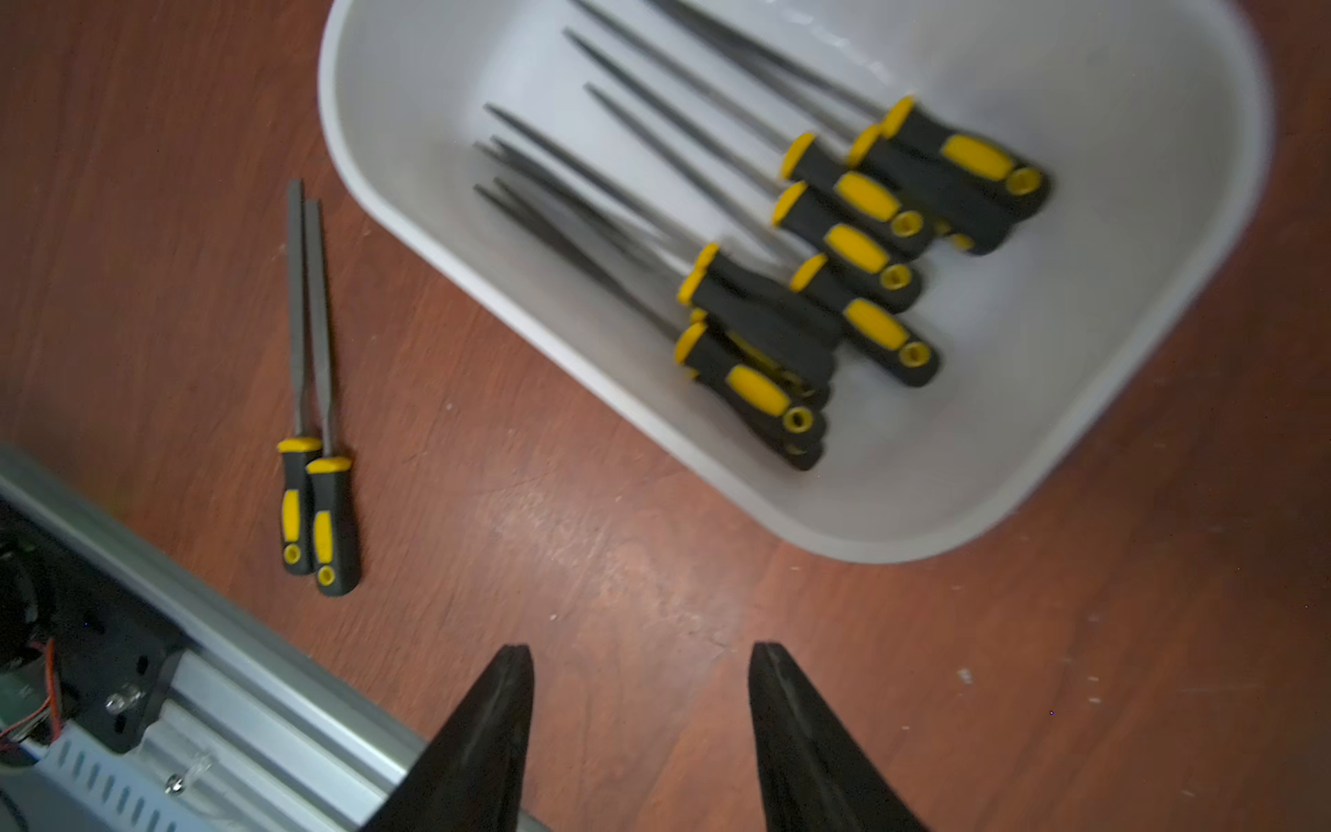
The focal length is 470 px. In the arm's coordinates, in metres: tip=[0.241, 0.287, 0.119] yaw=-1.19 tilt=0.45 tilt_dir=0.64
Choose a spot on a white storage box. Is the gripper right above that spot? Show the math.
White storage box: pixel (1125, 91)
Spot straight below the gripper: (682, 528)
Offset right in the picture ~ 0.127 m
Offset up in the picture ~ 0.133 m
Picture right, in the arm's axes = (cos(yaw), sin(yaw)) = (cos(-1.19), sin(-1.19)) = (0.372, -0.928)
Picture up, in the arm's axes = (-sin(yaw), cos(yaw)) = (0.928, 0.372)
Move = offset right * picture right + offset up * picture up = 0.127 * (0.372, -0.928) + 0.133 * (0.928, 0.372) = (0.171, -0.068) m
Target = tip + move = (0.241, 0.287) + (0.171, -0.068) = (0.412, 0.219) m
Length of the move = sqrt(0.171**2 + (-0.068)**2) = 0.184 m
Lined up (within 0.02 m)? 0.184 >= 0.02, so no
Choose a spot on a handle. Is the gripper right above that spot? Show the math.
Handle: pixel (330, 469)
Spot straight below the gripper: (682, 528)
Offset right in the picture ~ -0.160 m
Offset up in the picture ~ 0.022 m
Picture right, in the arm's axes = (cos(yaw), sin(yaw)) = (cos(-1.19), sin(-1.19)) = (0.372, -0.928)
Picture up, in the arm's axes = (-sin(yaw), cos(yaw)) = (0.928, 0.372)
Move = offset right * picture right + offset up * picture up = -0.160 * (0.372, -0.928) + 0.022 * (0.928, 0.372) = (-0.039, 0.157) m
Target = tip + move = (0.241, 0.287) + (-0.039, 0.157) = (0.202, 0.444) m
Length of the move = sqrt((-0.039)**2 + 0.157**2) = 0.162 m
Lined up (within 0.02 m)? 0.162 >= 0.02, so no
